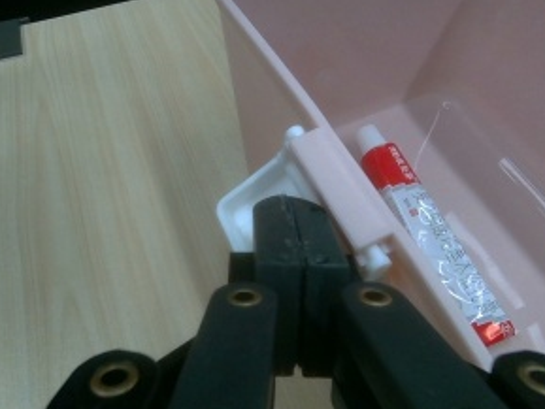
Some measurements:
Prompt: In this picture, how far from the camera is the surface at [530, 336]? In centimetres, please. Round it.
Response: About 20 cm.

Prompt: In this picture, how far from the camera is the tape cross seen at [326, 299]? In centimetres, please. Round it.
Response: I can't answer that: there isn't a tape cross in the photo.

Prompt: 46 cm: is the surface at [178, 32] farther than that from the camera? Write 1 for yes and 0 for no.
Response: 0

